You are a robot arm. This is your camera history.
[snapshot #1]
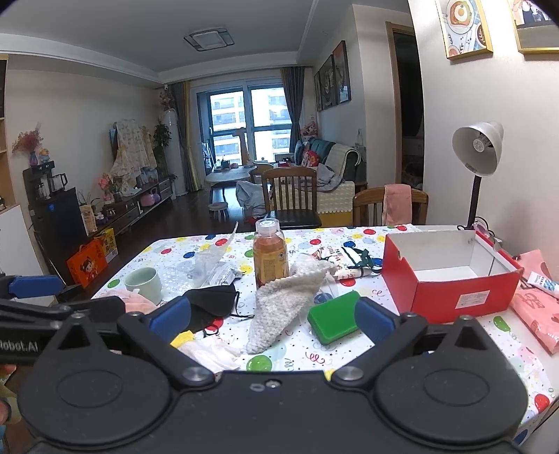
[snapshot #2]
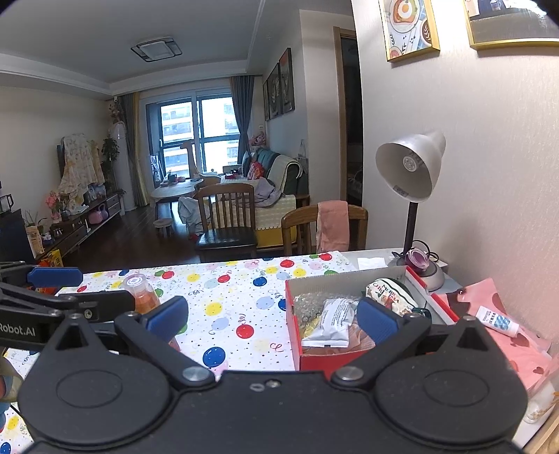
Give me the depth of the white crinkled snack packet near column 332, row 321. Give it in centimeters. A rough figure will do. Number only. 37
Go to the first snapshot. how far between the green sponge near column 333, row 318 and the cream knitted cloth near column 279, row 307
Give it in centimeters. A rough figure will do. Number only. 10
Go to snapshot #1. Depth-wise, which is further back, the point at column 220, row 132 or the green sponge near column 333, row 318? point at column 220, row 132
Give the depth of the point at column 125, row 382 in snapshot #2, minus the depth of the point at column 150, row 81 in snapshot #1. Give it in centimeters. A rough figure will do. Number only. -351
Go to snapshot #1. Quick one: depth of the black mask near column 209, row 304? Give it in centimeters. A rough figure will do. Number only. 52
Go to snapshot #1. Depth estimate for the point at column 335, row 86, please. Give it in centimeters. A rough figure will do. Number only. 271
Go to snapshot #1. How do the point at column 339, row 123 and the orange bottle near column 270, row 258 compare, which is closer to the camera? orange bottle near column 270, row 258
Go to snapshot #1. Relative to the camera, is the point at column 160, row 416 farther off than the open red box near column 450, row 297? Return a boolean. False
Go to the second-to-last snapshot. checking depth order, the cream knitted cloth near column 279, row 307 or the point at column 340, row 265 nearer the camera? cream knitted cloth near column 279, row 307
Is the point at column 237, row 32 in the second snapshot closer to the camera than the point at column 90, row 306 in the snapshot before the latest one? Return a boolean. False
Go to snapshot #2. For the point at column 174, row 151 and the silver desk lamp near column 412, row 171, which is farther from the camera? point at column 174, row 151
